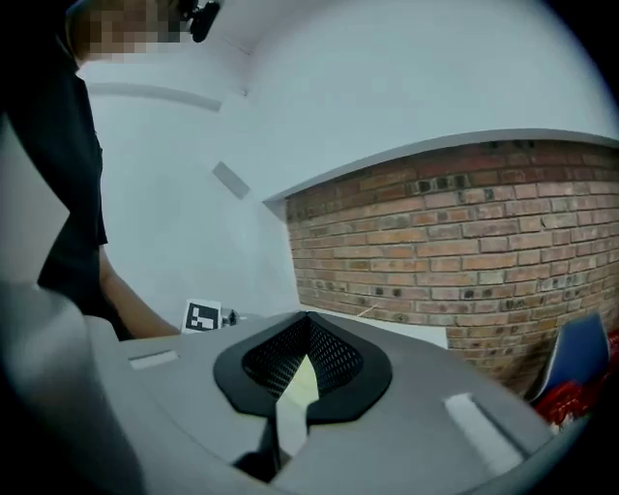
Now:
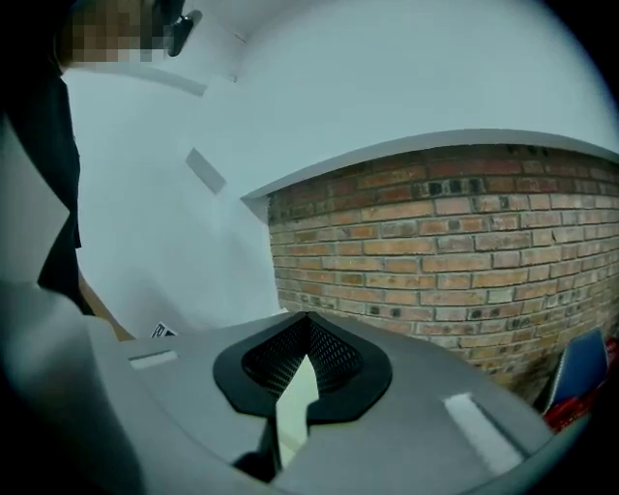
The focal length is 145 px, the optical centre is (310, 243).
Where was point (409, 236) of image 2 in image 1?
[404, 227]
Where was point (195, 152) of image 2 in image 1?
[222, 164]
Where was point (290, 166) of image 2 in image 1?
[304, 175]
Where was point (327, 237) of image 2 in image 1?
[337, 231]
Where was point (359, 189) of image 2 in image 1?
[361, 190]
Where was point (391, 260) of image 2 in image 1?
[390, 248]
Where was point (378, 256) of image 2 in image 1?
[379, 245]
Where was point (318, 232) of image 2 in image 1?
[329, 227]
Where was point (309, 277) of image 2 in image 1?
[322, 266]
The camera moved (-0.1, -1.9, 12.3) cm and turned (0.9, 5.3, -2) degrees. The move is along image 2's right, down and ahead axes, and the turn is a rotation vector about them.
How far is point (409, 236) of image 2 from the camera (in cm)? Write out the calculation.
In image 1: (404, 227)
Lens distortion: too large to triangulate
Depth by eye ≈ 42.0 cm
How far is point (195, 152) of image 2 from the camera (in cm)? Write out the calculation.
In image 1: (222, 164)
Lens distortion: too large to triangulate
Depth by eye ≈ 47.4 cm
